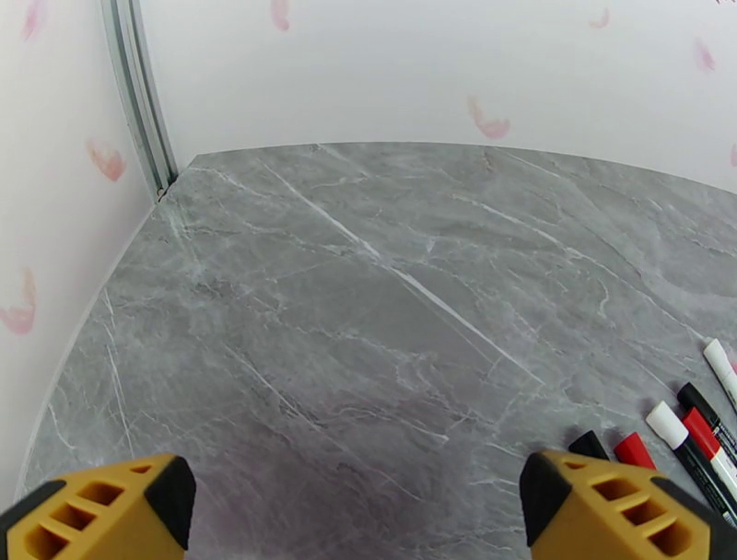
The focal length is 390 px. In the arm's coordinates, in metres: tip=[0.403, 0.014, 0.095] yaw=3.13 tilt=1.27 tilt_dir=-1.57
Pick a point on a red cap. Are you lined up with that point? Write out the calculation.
Red cap: at (635, 449)
Where the gripper would land if lowered straight down: (372, 531)
Offset right in the image ≈ 0.143 m
Offset up in the image ≈ 0.017 m
Image right, in the arm's axes = (cos(yaw), sin(yaw)) = (cos(3.13), sin(3.13)) = (-1.000, 0.012)
Image up, in the arm's axes = (-sin(yaw), cos(yaw)) = (-0.012, -1.000)
Move = offset right × image right + offset up × image up = 0.143 × (-1.000, 0.012) + 0.017 × (-0.012, -1.000) = (-0.143, -0.015) m
Target = tip + move = (0.403, 0.014) + (-0.143, -0.015) = (0.260, -0.001) m
Length of the move = √((-0.143)² + (-0.015)²) = 0.144 m
Lined up (within 0.02 m)? 0.144 ≥ 0.02, so no
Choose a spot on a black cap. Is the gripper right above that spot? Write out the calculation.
Black cap: at (589, 445)
Where the gripper would land if lowered straight down: (372, 531)
Offset right in the image ≈ 0.113 m
Offset up in the image ≈ 0.026 m
Image right, in the arm's axes = (cos(yaw), sin(yaw)) = (cos(3.13), sin(3.13)) = (-1.000, 0.012)
Image up, in the arm's axes = (-sin(yaw), cos(yaw)) = (-0.012, -1.000)
Move = offset right × image right + offset up × image up = 0.113 × (-1.000, 0.012) + 0.026 × (-0.012, -1.000) = (-0.113, -0.025) m
Target = tip + move = (0.403, 0.014) + (-0.113, -0.025) = (0.290, -0.011) m
Length of the move = √((-0.113)² + (-0.025)²) = 0.116 m
Lined up (within 0.02 m)? 0.116 ≥ 0.02, so no
